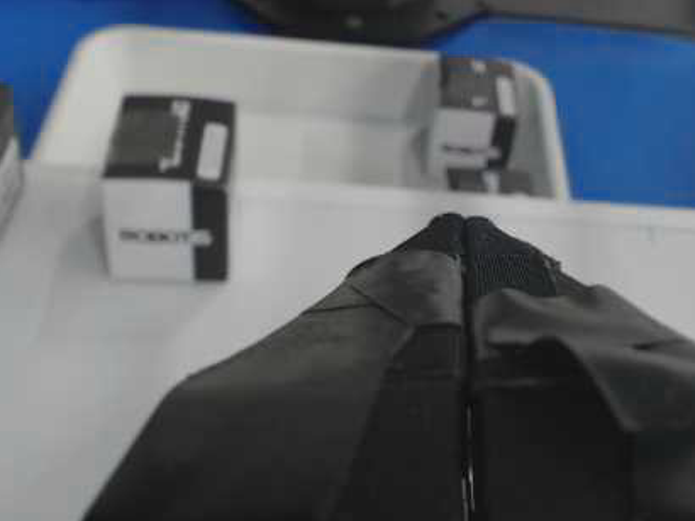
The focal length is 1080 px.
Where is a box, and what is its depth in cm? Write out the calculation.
Pixel: (172, 145)
Endpoints: (162, 279), (172, 97)
Span in pixels = sqrt((172 - 162)**2 + (279 - 97)**2) = 182 px
Real span ~ 7.7 cm
Depth = focal length * real span / span in pixels = 1080 * 7.7 / 182 = 45.7 cm
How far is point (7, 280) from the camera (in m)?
0.45
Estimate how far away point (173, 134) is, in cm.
44.0
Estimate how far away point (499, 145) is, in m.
0.64
